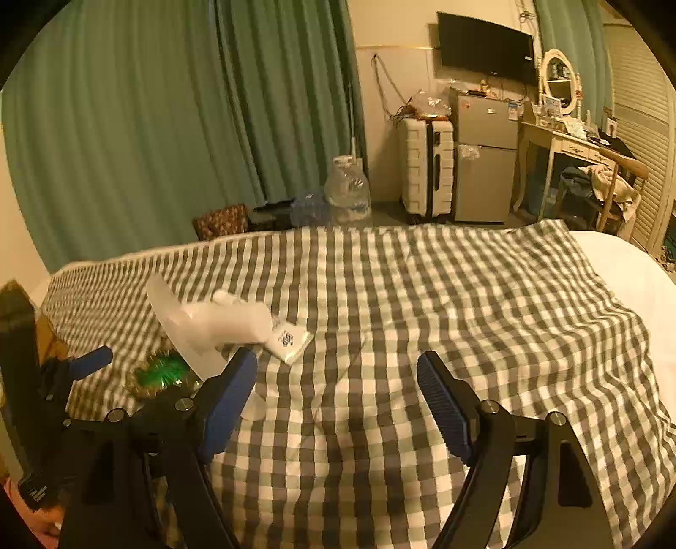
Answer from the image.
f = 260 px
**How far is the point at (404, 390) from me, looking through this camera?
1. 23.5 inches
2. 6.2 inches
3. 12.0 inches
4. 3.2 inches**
2. 6.2 inches

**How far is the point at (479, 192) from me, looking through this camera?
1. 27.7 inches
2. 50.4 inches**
2. 50.4 inches

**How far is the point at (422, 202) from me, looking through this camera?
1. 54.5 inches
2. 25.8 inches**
1. 54.5 inches

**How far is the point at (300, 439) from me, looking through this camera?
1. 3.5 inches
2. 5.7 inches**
2. 5.7 inches

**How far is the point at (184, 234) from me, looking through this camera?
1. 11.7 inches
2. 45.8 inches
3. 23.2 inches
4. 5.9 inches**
2. 45.8 inches

